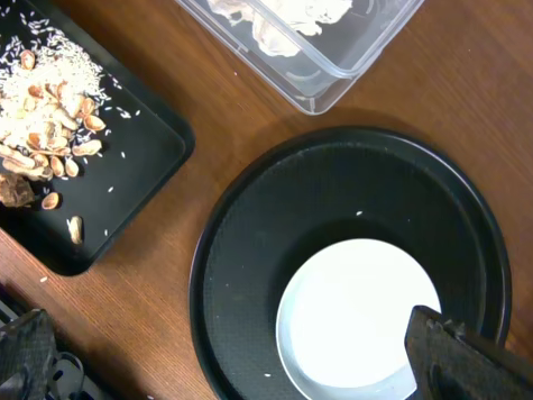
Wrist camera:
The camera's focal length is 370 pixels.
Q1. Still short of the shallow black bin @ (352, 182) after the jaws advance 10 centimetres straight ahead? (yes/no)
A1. yes

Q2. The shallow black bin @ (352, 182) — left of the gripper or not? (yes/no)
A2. no

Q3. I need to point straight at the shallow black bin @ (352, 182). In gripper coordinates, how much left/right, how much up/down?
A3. right: 13.4 centimetres; down: 9.1 centimetres

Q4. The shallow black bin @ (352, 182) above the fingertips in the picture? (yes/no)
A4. yes

